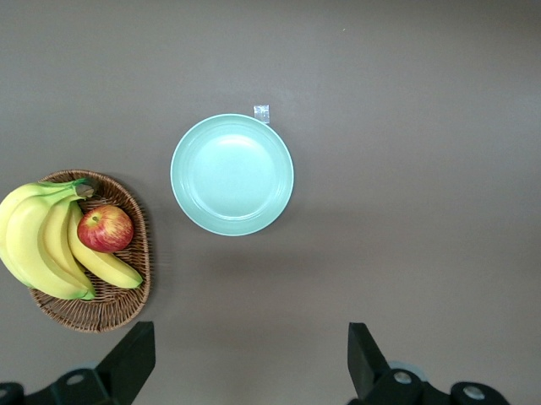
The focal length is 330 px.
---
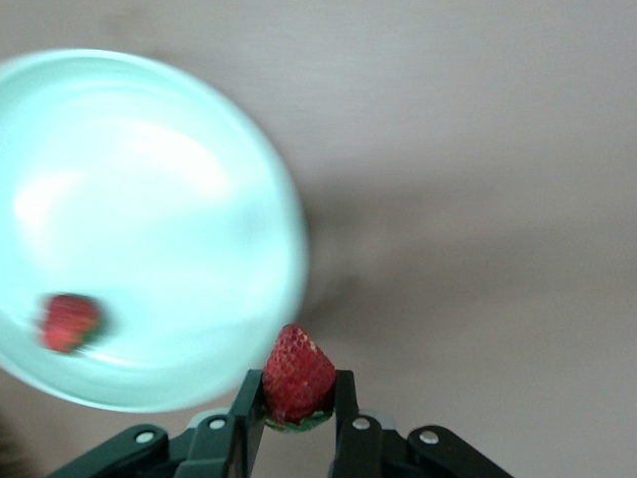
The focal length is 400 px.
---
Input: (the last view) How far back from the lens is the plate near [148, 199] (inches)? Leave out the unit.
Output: 8.8
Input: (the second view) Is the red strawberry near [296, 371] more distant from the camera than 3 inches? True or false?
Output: true
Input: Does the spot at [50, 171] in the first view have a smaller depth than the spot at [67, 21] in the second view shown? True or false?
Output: false
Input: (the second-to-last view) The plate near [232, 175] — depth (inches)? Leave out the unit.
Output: 21.6
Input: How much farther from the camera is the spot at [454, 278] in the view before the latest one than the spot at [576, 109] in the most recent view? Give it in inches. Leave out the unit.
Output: 15.2
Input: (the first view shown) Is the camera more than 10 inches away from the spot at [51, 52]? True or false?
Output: true
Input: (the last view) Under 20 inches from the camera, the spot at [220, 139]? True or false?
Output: true
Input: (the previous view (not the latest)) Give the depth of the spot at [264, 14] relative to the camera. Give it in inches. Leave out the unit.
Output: 20.3
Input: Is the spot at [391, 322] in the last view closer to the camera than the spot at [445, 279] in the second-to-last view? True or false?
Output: true
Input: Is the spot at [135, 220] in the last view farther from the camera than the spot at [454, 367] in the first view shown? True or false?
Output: false
